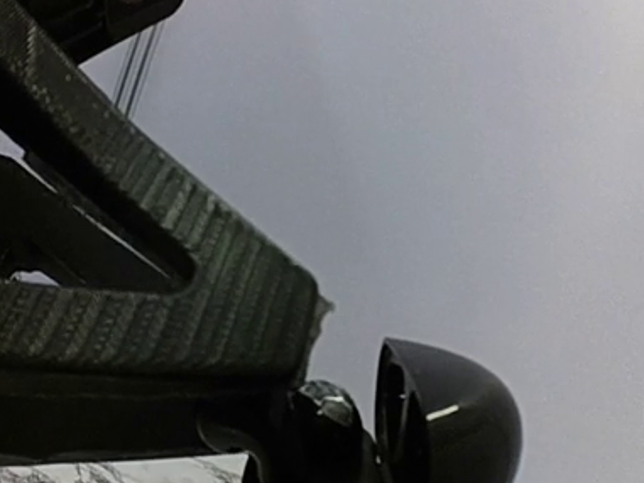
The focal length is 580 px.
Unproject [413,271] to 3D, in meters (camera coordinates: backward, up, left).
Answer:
(-0.670, -0.034, -0.106)

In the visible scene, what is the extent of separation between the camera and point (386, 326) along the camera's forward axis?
2.224 ft

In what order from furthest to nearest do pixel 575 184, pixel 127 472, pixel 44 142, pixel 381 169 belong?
pixel 381 169, pixel 575 184, pixel 127 472, pixel 44 142

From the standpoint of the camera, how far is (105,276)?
0.325 ft

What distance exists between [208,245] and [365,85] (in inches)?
26.92

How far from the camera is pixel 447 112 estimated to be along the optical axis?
0.668 metres

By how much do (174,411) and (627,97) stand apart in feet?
2.097

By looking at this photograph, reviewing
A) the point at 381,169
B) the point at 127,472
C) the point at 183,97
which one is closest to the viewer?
the point at 127,472

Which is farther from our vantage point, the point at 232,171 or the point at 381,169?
the point at 232,171

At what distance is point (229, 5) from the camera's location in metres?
0.823

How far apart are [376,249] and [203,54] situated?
1.324 feet

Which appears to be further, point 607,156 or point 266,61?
point 266,61

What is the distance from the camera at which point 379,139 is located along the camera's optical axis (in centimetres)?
70.2

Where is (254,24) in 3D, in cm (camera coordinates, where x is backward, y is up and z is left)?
(-79.9, 31.4, 9.7)

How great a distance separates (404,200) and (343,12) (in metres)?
0.271

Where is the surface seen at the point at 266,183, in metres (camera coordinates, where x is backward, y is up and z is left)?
(-0.765, 0.077, 0.074)

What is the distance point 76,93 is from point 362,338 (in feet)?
2.102

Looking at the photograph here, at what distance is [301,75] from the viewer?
29.81 inches

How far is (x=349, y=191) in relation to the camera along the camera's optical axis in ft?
2.342

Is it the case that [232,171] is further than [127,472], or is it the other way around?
[232,171]

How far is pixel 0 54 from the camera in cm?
6.3

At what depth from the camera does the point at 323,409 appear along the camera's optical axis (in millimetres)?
85
